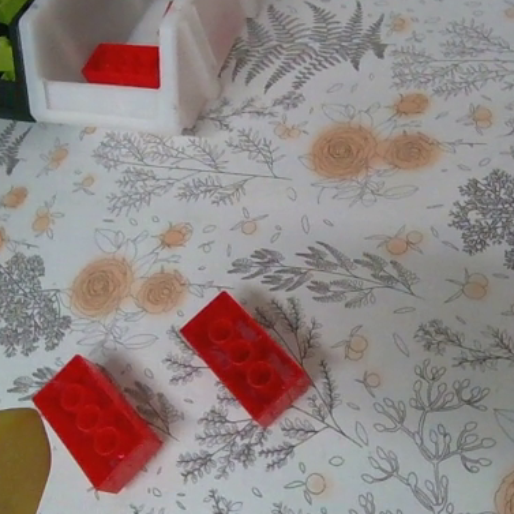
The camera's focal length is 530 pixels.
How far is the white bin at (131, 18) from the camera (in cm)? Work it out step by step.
Real size ~ 16.2 cm
Endpoints: (22, 18), (246, 18)
Size in pixels = 246 - 22 = 224 px
Depth = focal length * real size / size in pixels = 530 * 16.2 / 224 = 38.3 cm
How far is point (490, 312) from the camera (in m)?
0.27
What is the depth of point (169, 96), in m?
0.34
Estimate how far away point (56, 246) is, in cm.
35.2
